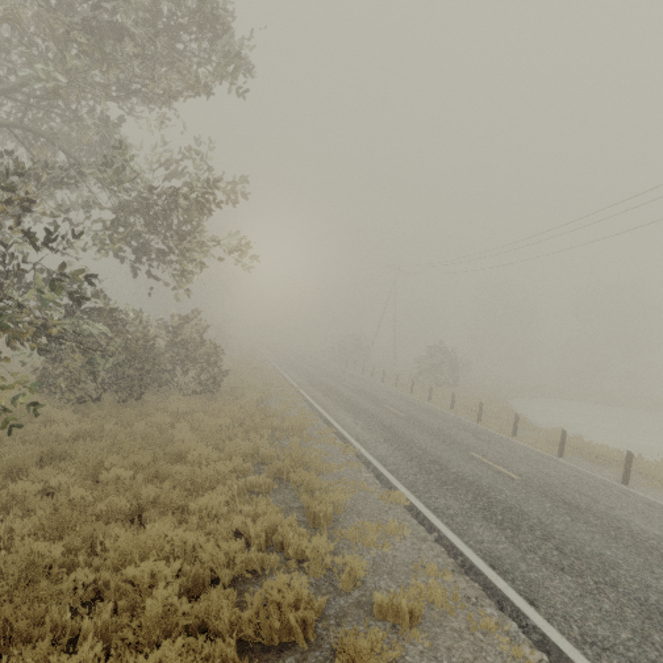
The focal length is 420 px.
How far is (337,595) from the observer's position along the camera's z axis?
5.55 m

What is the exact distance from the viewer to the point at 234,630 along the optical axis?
465cm

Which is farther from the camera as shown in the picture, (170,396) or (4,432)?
(170,396)

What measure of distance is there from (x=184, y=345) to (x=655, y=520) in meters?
15.8

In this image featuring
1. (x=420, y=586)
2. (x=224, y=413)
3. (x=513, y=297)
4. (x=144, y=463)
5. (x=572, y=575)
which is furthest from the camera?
(x=513, y=297)

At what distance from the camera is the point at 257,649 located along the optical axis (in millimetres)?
4488

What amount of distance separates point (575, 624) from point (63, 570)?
6.58 meters

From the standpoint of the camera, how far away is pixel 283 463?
9.73 m

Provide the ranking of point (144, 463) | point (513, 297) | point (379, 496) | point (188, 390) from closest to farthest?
point (144, 463) → point (379, 496) → point (188, 390) → point (513, 297)

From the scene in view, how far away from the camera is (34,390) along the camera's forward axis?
22.7ft

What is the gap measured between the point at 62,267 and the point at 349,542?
663 centimetres

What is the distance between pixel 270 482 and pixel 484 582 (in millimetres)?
4415

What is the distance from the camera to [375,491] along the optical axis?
378 inches

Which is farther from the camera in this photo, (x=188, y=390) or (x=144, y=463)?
(x=188, y=390)

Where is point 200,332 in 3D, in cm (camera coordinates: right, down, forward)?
(-567, 11, 1792)

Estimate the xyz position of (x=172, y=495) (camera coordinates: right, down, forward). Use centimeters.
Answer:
(-286, 297, 729)

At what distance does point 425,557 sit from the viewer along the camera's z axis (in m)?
6.91

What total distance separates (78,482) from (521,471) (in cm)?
1104
